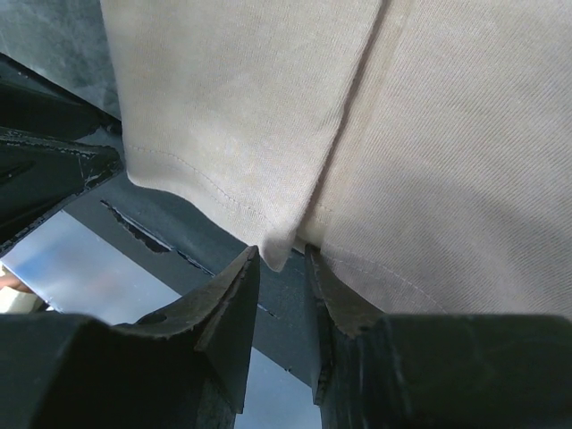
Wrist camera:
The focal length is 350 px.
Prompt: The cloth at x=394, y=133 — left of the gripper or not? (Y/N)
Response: N

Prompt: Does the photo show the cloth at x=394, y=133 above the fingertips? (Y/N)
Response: Y

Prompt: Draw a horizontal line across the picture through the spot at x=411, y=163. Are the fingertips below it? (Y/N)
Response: Y

